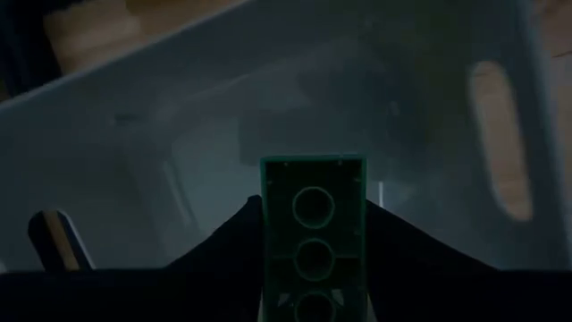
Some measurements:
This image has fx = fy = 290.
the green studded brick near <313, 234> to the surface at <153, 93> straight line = 0.115 meters
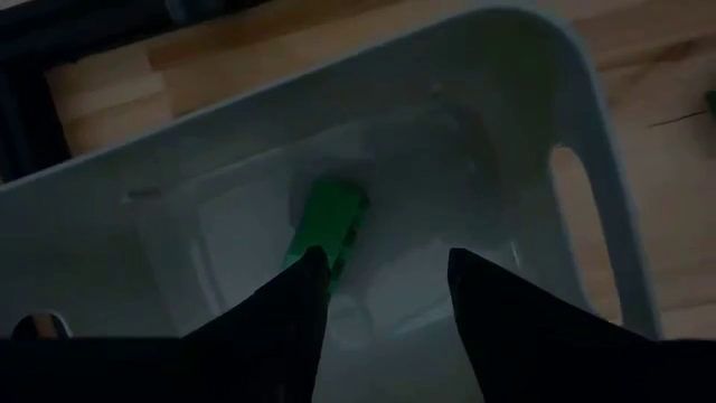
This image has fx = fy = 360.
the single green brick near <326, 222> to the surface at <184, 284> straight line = 0.096 meters
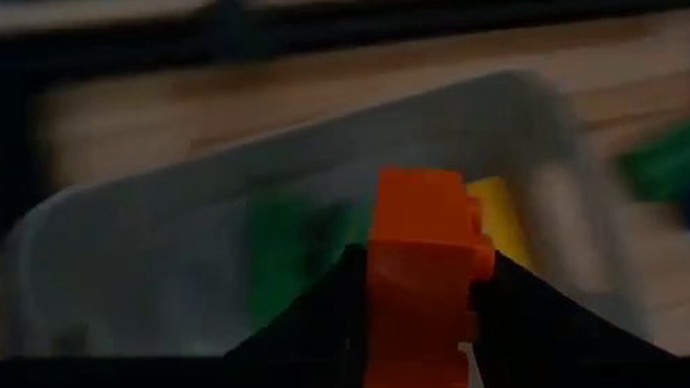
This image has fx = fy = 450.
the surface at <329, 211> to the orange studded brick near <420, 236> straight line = 0.139 meters
